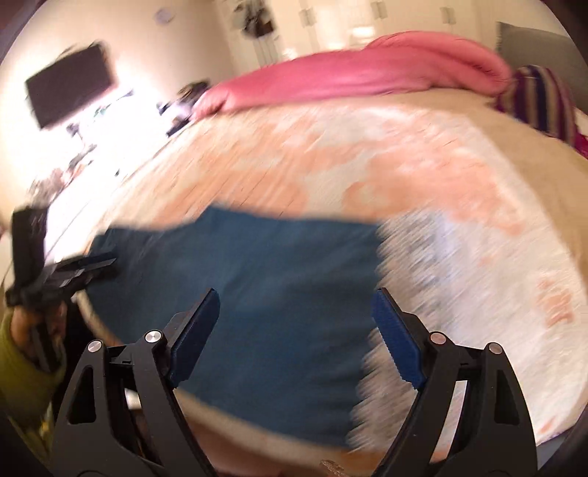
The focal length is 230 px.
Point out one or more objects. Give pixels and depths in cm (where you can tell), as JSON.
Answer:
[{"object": "dark wall TV", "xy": [70, 87]}, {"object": "waistband", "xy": [405, 257], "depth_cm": 18.6}, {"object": "pants", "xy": [265, 286], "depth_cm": 20.4}]

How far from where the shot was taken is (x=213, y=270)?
0.233 meters

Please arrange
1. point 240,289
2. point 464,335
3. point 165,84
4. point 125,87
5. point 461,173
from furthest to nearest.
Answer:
point 165,84 > point 125,87 > point 461,173 > point 240,289 > point 464,335

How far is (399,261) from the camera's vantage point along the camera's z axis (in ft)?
0.603

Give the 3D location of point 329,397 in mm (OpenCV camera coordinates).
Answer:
(25, 111, 123)

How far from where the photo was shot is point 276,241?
0.241 meters

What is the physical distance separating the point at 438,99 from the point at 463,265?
755 mm

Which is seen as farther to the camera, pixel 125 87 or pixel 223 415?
pixel 125 87

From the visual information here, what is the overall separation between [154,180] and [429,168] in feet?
2.066

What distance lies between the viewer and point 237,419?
0.127m

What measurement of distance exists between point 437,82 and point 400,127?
706mm

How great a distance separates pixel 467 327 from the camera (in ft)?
0.416

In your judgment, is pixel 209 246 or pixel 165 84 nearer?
pixel 209 246

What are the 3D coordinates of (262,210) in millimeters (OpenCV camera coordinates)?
(-42, -33, 306)

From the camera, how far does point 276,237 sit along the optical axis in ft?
0.803

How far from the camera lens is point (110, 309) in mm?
221

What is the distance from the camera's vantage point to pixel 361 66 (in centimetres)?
65.1
